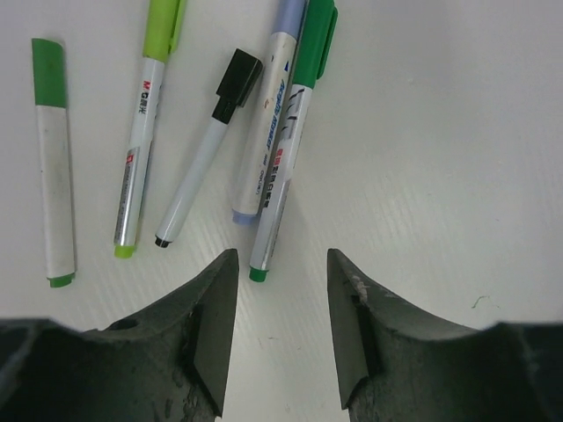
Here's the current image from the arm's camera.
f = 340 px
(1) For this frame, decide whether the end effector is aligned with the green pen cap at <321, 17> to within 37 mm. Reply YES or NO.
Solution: NO
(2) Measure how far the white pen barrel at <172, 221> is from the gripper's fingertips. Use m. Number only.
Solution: 0.063
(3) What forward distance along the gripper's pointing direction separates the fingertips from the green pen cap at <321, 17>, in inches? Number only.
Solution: 3.4
